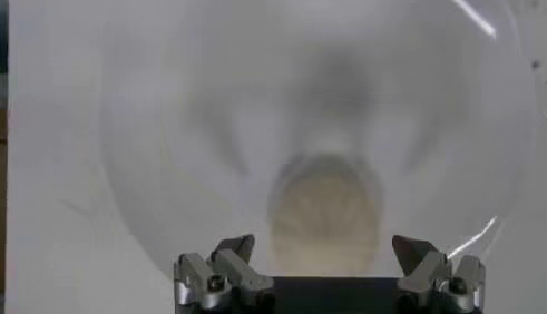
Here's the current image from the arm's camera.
Q: How far from pixel (x=496, y=259) is pixel (x=513, y=275) (mm)? Roughly is fine. Just the number.
A: 21
Q: How far away does the bun at (x=324, y=211) sit from the point where this was shot (mm)? Roughly is fine. Just the number.
A: 285
Q: How far is pixel (x=332, y=59) from me, looking through this camera (mm)? Roughly is fine. Just the number.
A: 279
Q: Please report the distance between the lens and pixel (x=96, y=199). Report lengths in mm. Roughly is fine. Just the number.
A: 292
Q: Give me the range from the camera to pixel (x=513, y=275). Report lengths in mm. Roughly is fine. Just the number.
A: 287
Q: What's the z-distance of pixel (x=496, y=259) from the camera (mm)? Roughly is fine. Just the number.
A: 286
Q: Camera distance of pixel (x=80, y=186) (mm)? Roughly is fine. Just the number.
A: 291
Q: is the camera less than 600 mm away from pixel (x=174, y=257)
A: yes
